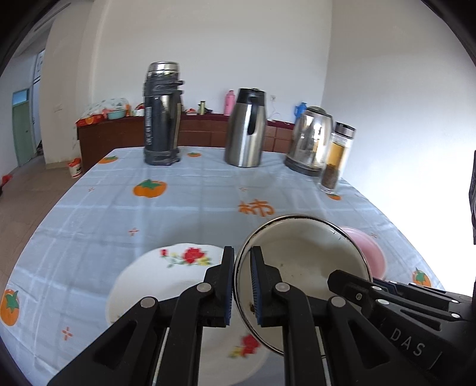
Operator: Give me the range from the camera to the electric kettle at (247, 123). [centimetres] Write numbers in words.
Robot: Fifty-one centimetres
Operator: Could a parallel gripper set to 8 centimetres close around the electric kettle at (247, 123)? Answer yes or no.
Robot: No
Operator: camera to the white plate at (232, 355) distance pls
[centimetres] Write numbers in words.
Robot: Thirteen centimetres
Operator: Estimate depth: the pink bowl. [centimetres] Write numbers in words.
Robot: Twenty-four centimetres
